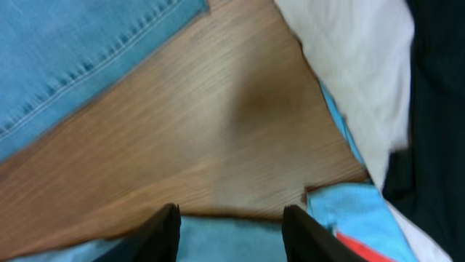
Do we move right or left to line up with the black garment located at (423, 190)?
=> right
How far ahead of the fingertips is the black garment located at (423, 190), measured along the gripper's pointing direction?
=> 0.110 metres
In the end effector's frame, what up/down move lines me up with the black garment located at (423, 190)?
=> down 0.074 metres
